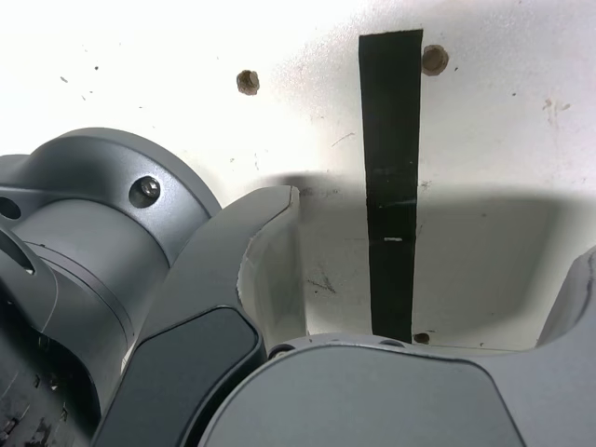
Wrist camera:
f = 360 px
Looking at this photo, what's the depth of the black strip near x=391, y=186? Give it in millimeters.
145 millimeters
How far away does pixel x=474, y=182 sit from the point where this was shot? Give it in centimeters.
13.8 centimeters
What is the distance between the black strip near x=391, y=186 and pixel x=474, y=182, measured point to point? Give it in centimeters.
3.1 centimeters
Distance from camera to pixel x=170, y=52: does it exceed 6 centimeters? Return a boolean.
true
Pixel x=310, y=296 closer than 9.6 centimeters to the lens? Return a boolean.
false
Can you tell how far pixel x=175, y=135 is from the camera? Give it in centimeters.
15.0 centimeters
